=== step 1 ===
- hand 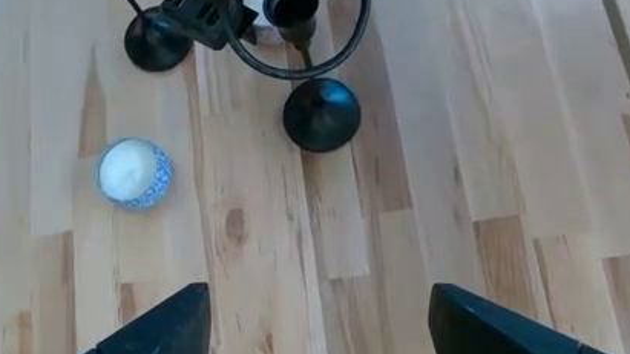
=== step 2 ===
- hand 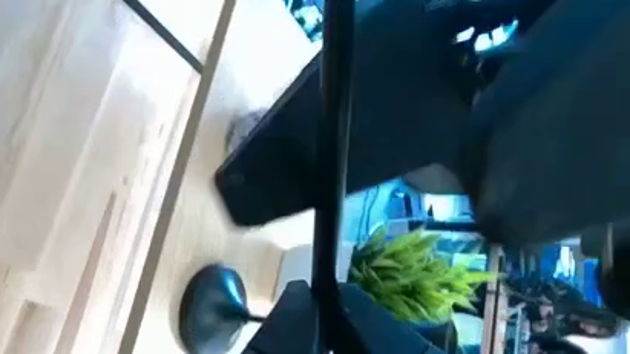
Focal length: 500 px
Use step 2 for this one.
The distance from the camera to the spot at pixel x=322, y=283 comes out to 10 centimeters.
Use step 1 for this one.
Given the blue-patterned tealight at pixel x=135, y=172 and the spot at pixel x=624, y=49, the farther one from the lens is the blue-patterned tealight at pixel x=135, y=172.
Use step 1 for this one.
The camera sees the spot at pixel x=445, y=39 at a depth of 47 centimeters.
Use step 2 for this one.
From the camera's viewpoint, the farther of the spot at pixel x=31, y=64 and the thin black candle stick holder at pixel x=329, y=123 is the spot at pixel x=31, y=64.
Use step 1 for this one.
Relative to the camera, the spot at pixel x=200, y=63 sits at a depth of 48 centimeters.
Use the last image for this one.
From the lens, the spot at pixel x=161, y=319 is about 31 centimeters away.
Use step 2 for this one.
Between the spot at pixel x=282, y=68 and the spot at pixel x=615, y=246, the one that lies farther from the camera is the spot at pixel x=282, y=68.
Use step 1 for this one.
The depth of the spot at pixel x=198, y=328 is 9 centimeters.
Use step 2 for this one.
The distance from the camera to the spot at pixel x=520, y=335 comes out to 298 centimeters.
